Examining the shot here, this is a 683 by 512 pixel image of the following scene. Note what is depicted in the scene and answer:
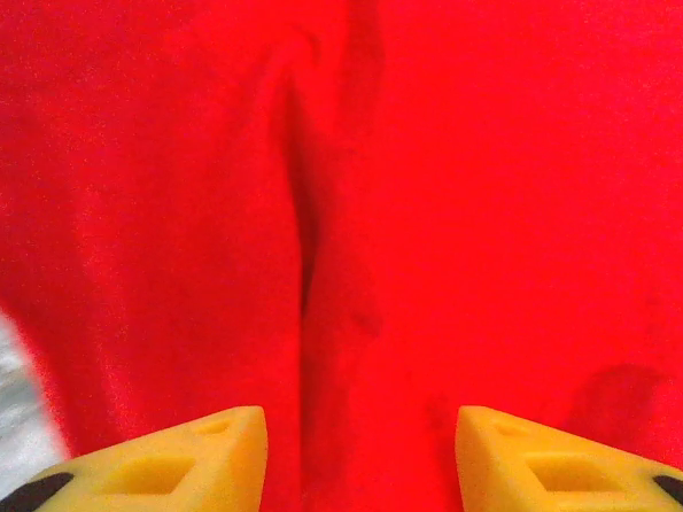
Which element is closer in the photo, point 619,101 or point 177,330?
point 177,330

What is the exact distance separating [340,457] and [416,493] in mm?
33

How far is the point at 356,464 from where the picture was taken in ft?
0.51

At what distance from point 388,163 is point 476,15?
0.08 m

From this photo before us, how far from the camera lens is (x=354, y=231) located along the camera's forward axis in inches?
6.59

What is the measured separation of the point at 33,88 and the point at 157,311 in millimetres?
81

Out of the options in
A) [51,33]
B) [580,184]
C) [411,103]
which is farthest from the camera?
[580,184]

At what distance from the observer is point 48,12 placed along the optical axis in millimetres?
149

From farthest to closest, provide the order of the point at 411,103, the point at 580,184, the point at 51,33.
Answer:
the point at 580,184, the point at 411,103, the point at 51,33

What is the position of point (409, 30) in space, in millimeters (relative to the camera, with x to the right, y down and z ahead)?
(27, -92, 182)

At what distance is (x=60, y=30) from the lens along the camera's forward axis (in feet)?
0.49

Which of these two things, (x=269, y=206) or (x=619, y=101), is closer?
(x=269, y=206)

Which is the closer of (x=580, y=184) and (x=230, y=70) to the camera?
(x=230, y=70)

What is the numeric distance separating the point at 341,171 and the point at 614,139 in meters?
0.14

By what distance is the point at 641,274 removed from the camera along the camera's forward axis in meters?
0.20

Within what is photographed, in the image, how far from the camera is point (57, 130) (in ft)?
0.48

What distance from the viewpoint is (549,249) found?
0.19m

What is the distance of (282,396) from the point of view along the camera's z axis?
0.16 meters

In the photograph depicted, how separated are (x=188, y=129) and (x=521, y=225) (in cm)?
13.7

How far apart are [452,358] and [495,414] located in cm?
9.4

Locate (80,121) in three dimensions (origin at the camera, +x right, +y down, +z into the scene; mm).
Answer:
(-84, -44, 147)

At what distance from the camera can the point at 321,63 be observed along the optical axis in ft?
0.56

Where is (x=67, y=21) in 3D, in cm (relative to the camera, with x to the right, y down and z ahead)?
(-9.0, -7.7, 14.9)
